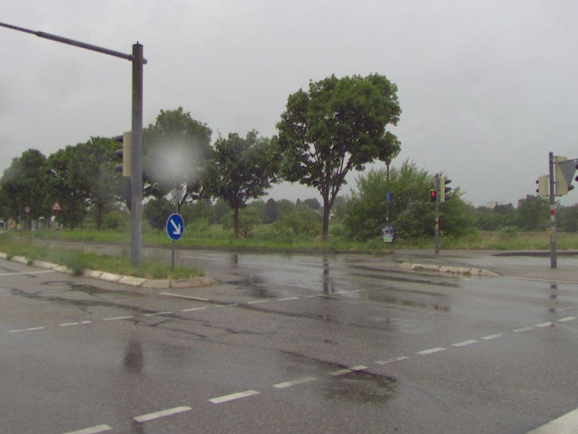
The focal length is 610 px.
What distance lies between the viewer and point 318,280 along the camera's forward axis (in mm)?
14137

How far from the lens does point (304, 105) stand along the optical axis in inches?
1339

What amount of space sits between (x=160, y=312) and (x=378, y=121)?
25.4 m

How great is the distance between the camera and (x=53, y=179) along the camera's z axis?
64657 millimetres

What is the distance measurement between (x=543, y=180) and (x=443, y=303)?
414 inches

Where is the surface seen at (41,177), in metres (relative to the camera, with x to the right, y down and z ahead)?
(-28.01, -4.35, 66.32)

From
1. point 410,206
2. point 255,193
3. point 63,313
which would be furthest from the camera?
point 255,193

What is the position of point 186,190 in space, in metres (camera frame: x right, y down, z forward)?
(-8.05, -2.00, 47.50)

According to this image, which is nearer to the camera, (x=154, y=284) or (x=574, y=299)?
(x=574, y=299)

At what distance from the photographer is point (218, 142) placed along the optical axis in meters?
40.8

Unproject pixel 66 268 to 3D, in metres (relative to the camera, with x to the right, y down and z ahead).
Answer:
(-5.89, 1.30, 15.63)

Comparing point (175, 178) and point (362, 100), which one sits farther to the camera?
point (175, 178)

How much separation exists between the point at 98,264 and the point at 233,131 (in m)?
27.2

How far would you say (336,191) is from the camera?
36.1m

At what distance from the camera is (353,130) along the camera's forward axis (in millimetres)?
35104

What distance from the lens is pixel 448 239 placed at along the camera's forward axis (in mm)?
33591

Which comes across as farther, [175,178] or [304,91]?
[175,178]

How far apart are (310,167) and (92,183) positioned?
121 feet

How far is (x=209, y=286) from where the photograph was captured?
1270cm

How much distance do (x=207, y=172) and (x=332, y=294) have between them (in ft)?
96.1

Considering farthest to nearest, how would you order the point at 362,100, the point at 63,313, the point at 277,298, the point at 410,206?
the point at 410,206
the point at 362,100
the point at 277,298
the point at 63,313

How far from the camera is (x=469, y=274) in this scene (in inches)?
687

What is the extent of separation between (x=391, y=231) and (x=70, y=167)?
37906 millimetres
